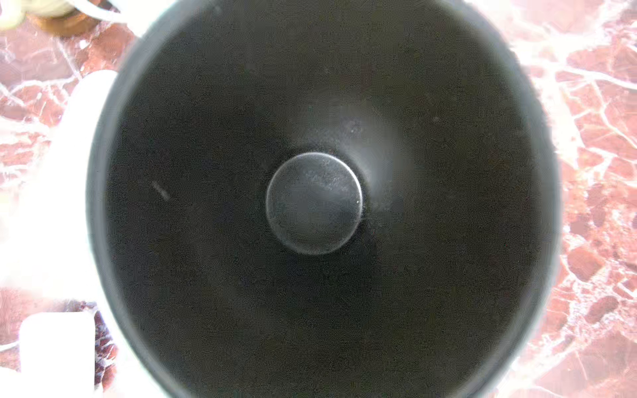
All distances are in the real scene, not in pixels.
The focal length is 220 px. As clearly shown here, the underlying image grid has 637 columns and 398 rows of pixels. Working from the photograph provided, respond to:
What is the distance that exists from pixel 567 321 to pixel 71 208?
53.3 centimetres

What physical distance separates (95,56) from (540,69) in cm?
54.5

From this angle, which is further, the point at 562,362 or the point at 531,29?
the point at 531,29

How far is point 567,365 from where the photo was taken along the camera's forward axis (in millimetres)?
218

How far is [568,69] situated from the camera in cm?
26.8

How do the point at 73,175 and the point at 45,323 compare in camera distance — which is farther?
the point at 73,175

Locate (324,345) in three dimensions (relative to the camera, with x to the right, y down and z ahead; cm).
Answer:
(0.5, 4.6, 7.5)

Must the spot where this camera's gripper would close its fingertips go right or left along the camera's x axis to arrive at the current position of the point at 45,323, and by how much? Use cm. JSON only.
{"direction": "left", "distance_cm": 25.3}

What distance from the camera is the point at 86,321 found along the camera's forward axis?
214 millimetres

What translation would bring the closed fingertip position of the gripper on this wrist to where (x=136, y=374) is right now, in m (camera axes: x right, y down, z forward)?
(-0.171, 0.112, 0.129)

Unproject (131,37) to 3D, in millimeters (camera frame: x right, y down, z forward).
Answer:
(-227, -194, 286)

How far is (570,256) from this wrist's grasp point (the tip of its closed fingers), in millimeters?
308

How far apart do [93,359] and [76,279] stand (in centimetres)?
7.8

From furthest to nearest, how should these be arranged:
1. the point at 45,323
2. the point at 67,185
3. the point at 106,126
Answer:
the point at 67,185 → the point at 45,323 → the point at 106,126

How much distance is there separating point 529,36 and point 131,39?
495 millimetres

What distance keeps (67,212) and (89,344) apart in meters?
0.134

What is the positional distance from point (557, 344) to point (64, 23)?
64.4cm

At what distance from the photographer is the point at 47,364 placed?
8.55 inches

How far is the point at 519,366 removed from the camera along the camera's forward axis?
0.219 metres

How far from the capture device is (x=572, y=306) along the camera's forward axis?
227mm

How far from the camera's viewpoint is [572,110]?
260 mm

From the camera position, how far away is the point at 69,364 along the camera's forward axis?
0.217 meters

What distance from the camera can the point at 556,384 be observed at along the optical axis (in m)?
0.216

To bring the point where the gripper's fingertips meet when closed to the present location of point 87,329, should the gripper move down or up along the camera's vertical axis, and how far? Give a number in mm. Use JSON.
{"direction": "down", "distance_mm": 66}

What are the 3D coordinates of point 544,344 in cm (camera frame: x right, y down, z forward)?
(23.2, 13.3, 22.2)

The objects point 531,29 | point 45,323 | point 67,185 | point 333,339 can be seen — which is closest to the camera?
point 333,339

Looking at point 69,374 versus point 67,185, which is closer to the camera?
point 69,374
